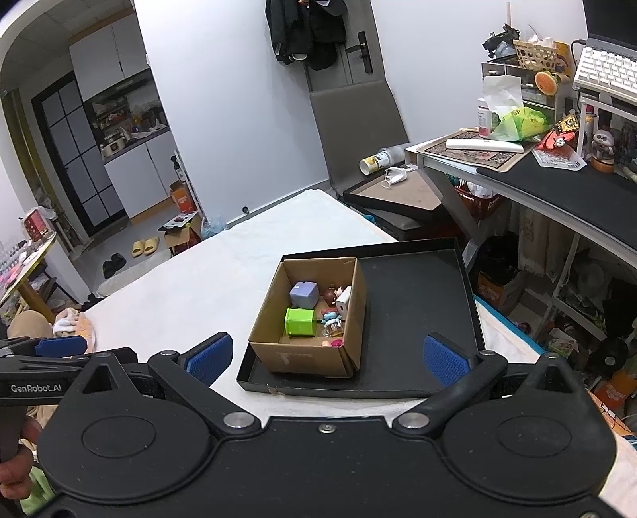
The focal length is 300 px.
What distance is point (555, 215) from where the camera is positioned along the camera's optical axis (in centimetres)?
34.8

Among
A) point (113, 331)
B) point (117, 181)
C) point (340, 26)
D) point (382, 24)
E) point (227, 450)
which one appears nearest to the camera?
point (227, 450)

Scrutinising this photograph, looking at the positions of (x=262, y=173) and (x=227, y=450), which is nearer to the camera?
(x=227, y=450)

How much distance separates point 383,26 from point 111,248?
2772mm

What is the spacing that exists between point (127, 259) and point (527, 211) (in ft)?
8.171

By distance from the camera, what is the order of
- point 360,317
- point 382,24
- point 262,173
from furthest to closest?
point 262,173, point 382,24, point 360,317

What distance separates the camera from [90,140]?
7.308ft

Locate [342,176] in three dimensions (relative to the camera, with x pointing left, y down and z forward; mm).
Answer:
(-56, -331, 1097)

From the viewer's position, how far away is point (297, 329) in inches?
20.32

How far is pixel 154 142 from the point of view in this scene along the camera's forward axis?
228.7 centimetres

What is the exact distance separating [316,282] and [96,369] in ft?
1.734

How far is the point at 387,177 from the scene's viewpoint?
3.453 feet

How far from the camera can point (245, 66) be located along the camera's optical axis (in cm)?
144.1

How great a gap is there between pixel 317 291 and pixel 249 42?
163.5 centimetres

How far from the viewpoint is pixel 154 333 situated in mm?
640

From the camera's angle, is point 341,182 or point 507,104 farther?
point 341,182

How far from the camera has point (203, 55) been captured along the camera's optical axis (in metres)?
1.286

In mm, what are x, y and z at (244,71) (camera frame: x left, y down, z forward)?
(497, -1143, 1450)

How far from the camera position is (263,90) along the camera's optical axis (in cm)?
156.9

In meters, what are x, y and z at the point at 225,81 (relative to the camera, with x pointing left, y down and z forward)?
(0.601, -1.070, 1.433)

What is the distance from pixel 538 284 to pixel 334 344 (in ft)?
2.922

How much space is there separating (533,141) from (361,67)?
98.6 centimetres

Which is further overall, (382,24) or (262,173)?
(262,173)
